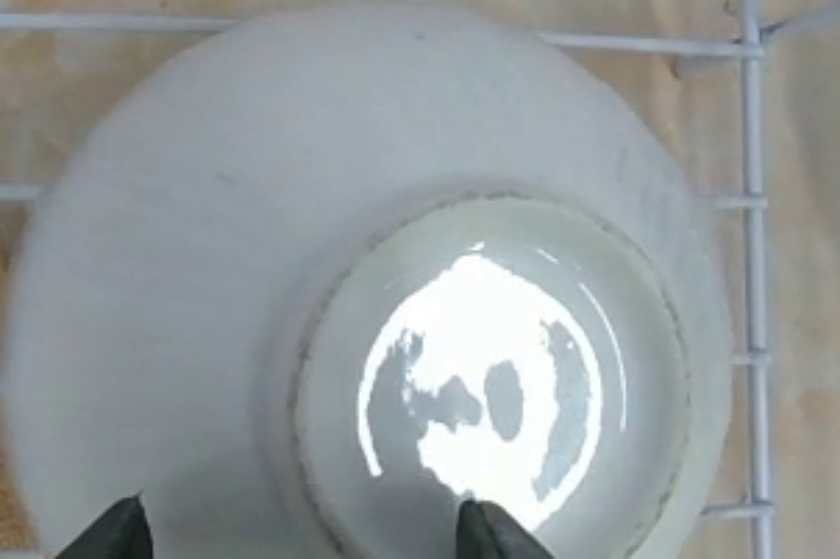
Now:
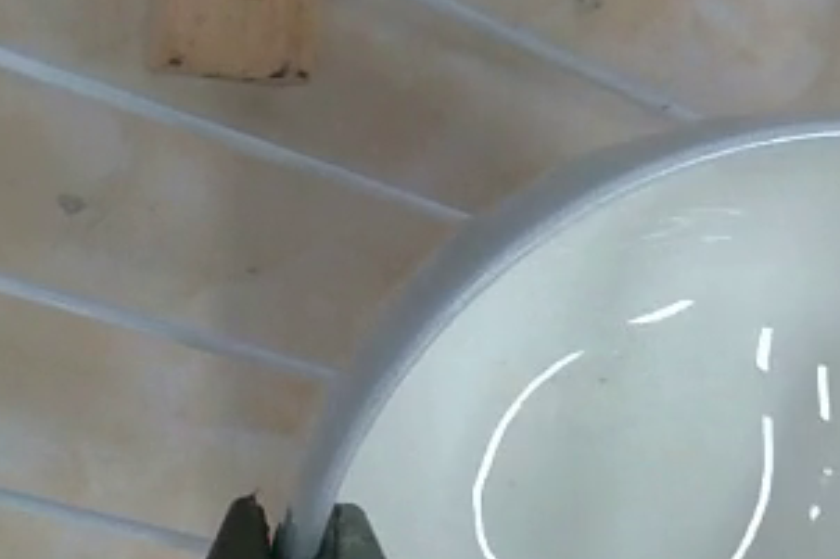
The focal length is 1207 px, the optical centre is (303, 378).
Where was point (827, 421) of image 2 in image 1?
out of view
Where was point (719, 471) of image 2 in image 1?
out of view
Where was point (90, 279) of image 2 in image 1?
out of view
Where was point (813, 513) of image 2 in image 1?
out of view
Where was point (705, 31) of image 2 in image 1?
hidden
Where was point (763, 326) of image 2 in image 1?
out of view
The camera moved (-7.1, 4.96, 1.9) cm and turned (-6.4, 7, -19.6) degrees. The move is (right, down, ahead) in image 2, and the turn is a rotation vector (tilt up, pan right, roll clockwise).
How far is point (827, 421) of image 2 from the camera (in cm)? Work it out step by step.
Same point in image 1: out of view, so can't triangulate
Depth by eye: about 16.1 cm
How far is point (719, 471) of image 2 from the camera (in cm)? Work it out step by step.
Same point in image 1: out of view, so can't triangulate
Depth by eye: about 16.5 cm
